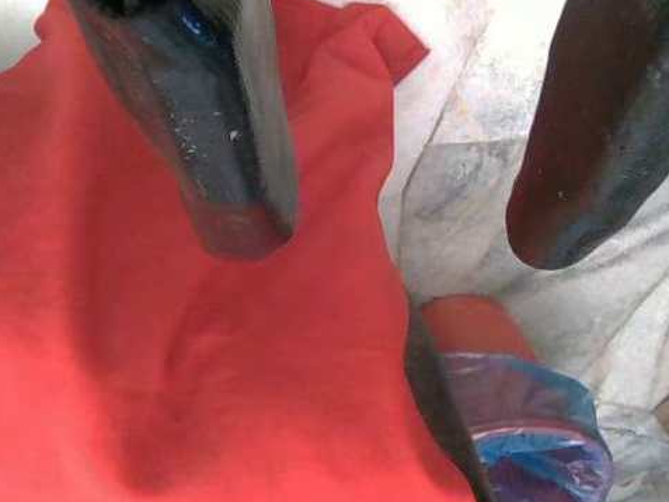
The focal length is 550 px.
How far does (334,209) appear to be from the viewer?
13.01 inches

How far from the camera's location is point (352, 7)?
54.9 centimetres

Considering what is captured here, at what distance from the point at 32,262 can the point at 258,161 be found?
0.598 ft

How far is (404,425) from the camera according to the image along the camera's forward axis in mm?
237

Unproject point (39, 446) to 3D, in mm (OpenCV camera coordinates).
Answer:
(-98, 65, 187)

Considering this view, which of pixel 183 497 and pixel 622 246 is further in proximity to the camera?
pixel 622 246

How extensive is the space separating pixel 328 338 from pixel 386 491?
0.07m

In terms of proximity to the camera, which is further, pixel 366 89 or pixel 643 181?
pixel 366 89

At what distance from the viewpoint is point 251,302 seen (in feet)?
0.82

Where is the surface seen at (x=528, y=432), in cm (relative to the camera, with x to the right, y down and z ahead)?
(20.3, 19.1, 56.9)

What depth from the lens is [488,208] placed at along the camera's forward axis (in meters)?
0.72

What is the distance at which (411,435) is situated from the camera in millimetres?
237

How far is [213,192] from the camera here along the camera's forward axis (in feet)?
0.24

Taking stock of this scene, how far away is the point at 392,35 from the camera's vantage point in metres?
0.54

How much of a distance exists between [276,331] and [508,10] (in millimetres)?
478

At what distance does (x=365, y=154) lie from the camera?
0.41 metres

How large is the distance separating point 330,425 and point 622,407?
94.0 centimetres

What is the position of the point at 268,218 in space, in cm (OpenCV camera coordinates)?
(-1.0, -0.5, 8.2)

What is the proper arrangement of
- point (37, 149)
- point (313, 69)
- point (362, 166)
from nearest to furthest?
1. point (37, 149)
2. point (362, 166)
3. point (313, 69)

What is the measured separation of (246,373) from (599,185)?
0.588ft

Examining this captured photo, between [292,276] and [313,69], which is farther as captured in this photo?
[313,69]

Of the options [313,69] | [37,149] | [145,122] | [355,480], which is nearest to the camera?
[145,122]

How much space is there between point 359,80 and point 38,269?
1.034ft
